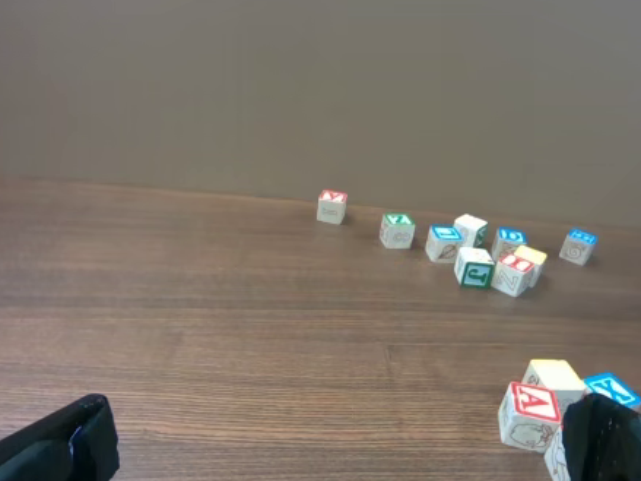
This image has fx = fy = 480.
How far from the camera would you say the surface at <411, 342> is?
38 cm
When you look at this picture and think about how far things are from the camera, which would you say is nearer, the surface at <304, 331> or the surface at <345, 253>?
the surface at <304, 331>
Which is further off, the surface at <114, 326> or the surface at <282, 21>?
the surface at <282, 21>
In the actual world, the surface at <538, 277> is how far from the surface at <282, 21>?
39 cm
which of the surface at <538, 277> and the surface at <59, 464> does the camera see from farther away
the surface at <538, 277>
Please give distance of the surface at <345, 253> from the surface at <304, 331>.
14 cm
